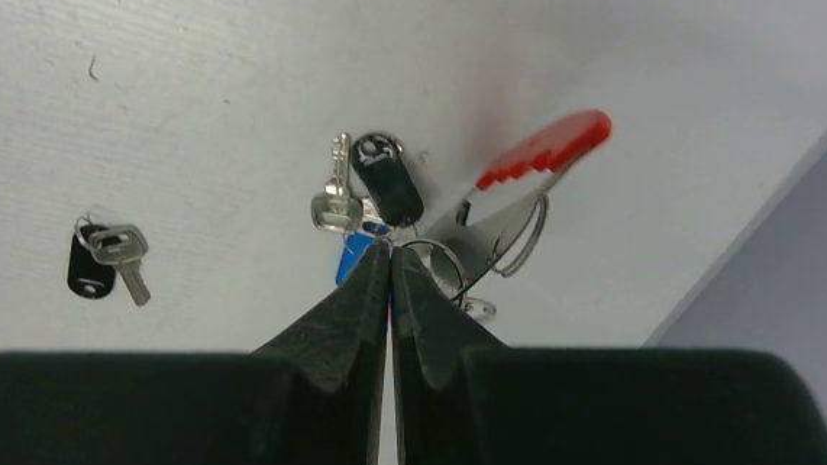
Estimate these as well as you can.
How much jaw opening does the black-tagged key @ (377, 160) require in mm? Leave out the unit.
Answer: 21
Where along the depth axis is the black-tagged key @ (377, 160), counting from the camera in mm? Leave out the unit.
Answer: 257
